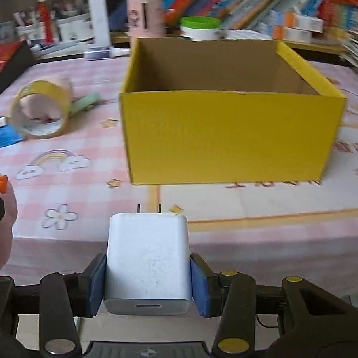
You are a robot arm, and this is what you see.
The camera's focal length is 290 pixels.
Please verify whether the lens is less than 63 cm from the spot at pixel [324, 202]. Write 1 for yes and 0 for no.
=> 1
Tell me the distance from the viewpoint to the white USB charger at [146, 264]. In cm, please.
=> The camera is 11.9 cm from the white USB charger at [146, 264].
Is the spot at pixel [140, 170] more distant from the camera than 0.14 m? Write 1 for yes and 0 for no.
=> 1
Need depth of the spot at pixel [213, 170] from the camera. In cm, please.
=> Somewhere near 33.9 cm.
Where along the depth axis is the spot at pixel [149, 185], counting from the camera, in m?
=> Around 0.349 m.
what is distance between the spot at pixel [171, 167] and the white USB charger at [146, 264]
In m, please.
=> ~0.219 m
